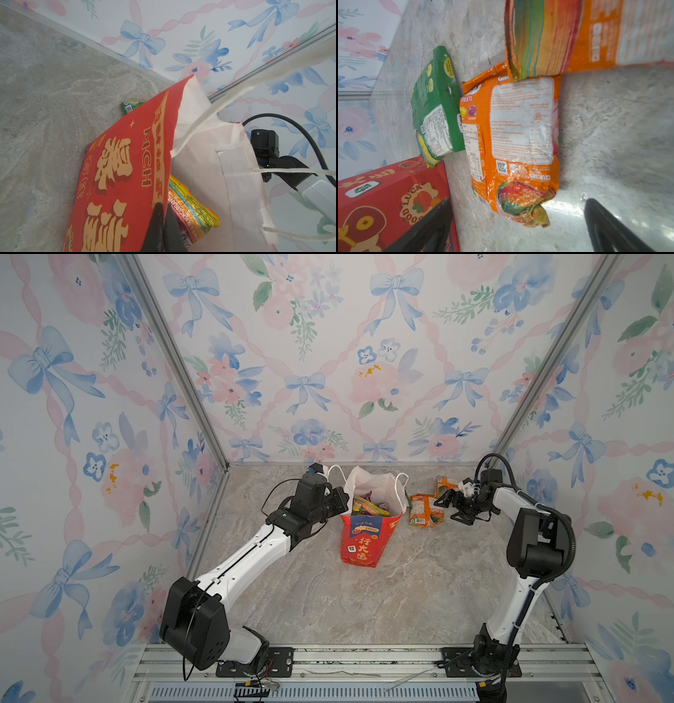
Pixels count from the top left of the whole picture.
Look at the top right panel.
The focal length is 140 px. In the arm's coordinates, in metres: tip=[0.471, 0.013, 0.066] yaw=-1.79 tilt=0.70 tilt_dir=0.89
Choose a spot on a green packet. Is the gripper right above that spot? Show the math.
Green packet: at (435, 104)
Going straight down, the gripper lands at: (534, 189)
Error right in the picture: about -0.155 m
Error up in the picture: about 0.061 m
Picture right, in the arm's axes = (cos(yaw), sin(yaw)) = (cos(-1.79), sin(-1.79)) = (-0.217, -0.976)
Picture up, in the arm's axes = (-sin(yaw), cos(yaw)) = (0.976, -0.217)
Move = error right * picture right + error up * picture up = -0.155 * (-0.217, -0.976) + 0.061 * (0.976, -0.217) = (0.093, 0.138) m
Target = tip + move = (0.471, 0.013) + (0.093, 0.138) = (0.564, 0.151) m
Length of the move = sqrt(0.093^2 + 0.138^2) = 0.166 m
Lined up (within 0.02 m)? 0.166 >= 0.02, so no
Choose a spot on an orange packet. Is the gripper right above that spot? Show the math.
Orange packet: at (520, 131)
Going straight down, the gripper lands at: (534, 189)
Error right in the picture: about -0.014 m
Error up in the picture: about 0.043 m
Picture right, in the arm's axes = (cos(yaw), sin(yaw)) = (cos(-1.79), sin(-1.79)) = (-0.217, -0.976)
Picture up, in the arm's axes = (-sin(yaw), cos(yaw)) = (0.976, -0.217)
Move = error right * picture right + error up * picture up = -0.014 * (-0.217, -0.976) + 0.043 * (0.976, -0.217) = (0.045, 0.004) m
Target = tip + move = (0.471, 0.013) + (0.045, 0.004) = (0.516, 0.017) m
Length of the move = sqrt(0.045^2 + 0.004^2) = 0.045 m
Lined up (within 0.02 m)? 0.045 >= 0.02, so no
